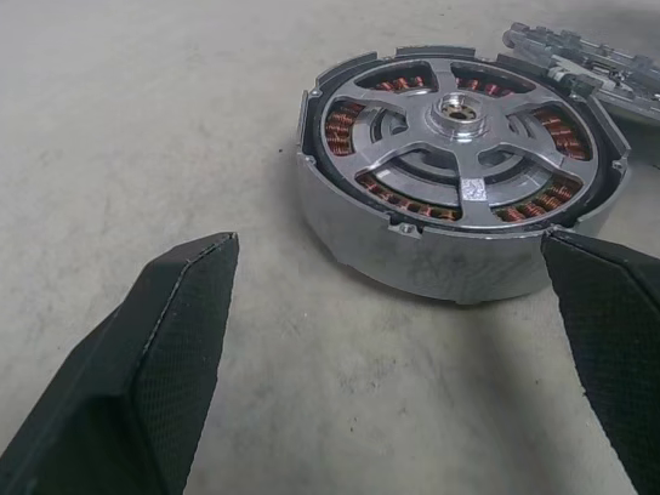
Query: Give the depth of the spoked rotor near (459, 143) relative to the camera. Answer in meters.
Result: 0.123 m
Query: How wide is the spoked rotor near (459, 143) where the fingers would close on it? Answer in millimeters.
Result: 78 mm
